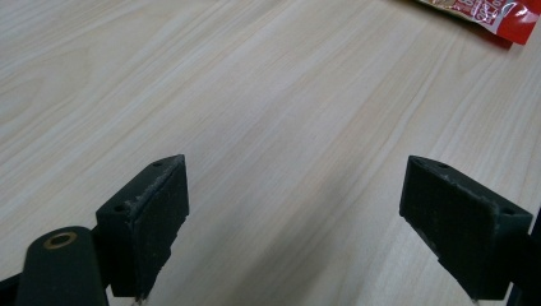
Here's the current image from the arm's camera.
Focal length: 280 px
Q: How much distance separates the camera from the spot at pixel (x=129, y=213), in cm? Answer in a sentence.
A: The spot at pixel (x=129, y=213) appears at a camera distance of 6.2 centimetres.
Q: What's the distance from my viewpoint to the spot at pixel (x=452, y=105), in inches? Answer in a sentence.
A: Along the camera's viewing axis, the spot at pixel (x=452, y=105) is 6.7 inches out.
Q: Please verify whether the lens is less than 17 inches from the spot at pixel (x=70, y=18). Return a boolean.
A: true
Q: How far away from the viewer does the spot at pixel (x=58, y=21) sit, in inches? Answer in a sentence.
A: The spot at pixel (x=58, y=21) is at a depth of 6.8 inches.
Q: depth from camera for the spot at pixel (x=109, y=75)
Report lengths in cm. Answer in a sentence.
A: The spot at pixel (x=109, y=75) has a depth from the camera of 15.9 centimetres.
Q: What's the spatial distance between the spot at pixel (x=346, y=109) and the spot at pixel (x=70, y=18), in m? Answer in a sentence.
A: The vector from the spot at pixel (x=346, y=109) to the spot at pixel (x=70, y=18) has a length of 0.181 metres.
